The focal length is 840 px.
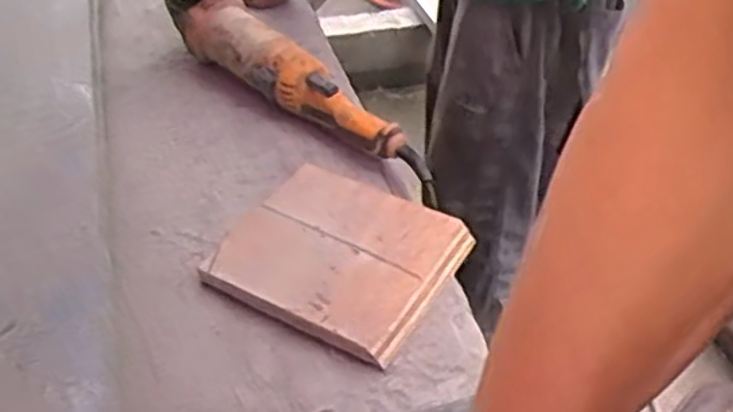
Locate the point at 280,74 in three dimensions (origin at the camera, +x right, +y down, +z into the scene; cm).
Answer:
(-9.0, -13.7, 87.5)

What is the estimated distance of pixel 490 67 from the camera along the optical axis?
1.084 metres

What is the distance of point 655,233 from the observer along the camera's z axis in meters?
0.273

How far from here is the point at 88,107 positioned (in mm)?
813

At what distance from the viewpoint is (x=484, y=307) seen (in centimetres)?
131.1

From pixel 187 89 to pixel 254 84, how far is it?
3.68 inches

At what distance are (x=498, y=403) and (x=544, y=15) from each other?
810 mm

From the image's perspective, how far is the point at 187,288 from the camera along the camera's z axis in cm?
70.2

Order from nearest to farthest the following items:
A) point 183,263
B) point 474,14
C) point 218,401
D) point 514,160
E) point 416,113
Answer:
1. point 218,401
2. point 183,263
3. point 474,14
4. point 514,160
5. point 416,113

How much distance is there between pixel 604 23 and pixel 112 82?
24.15 inches

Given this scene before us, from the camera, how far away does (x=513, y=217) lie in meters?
1.245

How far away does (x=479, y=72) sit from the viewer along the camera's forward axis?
1091 millimetres

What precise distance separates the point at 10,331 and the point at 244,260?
20.2 cm

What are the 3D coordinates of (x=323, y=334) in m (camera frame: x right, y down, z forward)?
(-0.034, 0.101, 0.661)

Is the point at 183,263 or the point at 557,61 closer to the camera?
the point at 183,263

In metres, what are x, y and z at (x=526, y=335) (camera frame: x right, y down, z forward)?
(0.056, 0.045, 0.295)

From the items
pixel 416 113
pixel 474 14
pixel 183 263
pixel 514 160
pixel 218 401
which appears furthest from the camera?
pixel 416 113

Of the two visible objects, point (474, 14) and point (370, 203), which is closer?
point (370, 203)

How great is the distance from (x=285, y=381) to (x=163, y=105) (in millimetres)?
412

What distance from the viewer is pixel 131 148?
849 mm

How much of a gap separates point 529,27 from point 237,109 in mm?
381

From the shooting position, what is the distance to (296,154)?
0.859m

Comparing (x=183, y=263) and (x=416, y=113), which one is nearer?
(x=183, y=263)
